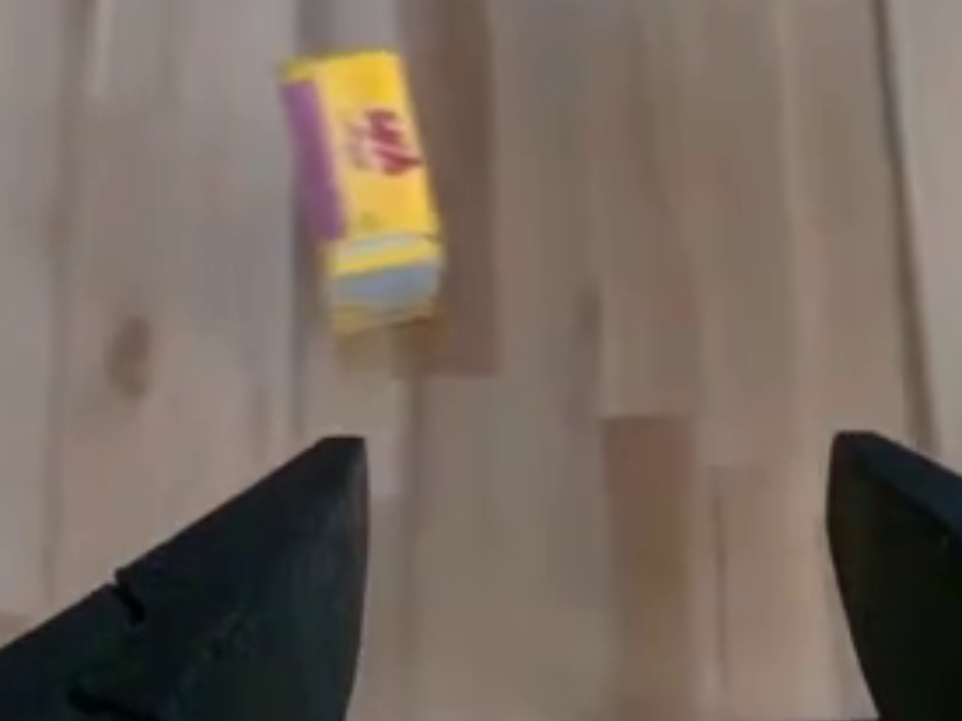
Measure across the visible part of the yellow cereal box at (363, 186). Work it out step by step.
Actual span: about 4.1 cm
Edge pixels: (301, 201), (423, 173)
Span in the image = sqrt((423 - 301)^2 + (201 - 173)^2) = 125 px
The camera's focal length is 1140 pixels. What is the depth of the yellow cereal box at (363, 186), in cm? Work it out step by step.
Depth = focal length * actual span / span in the image = 1140 * 4.1 / 125 = 37.4 cm
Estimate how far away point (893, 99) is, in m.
0.369
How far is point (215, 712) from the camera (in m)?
0.067
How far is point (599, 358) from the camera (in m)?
0.488
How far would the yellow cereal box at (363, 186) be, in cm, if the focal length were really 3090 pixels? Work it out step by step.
Depth = focal length * actual span / span in the image = 3090 * 4.1 / 125 = 101.4 cm
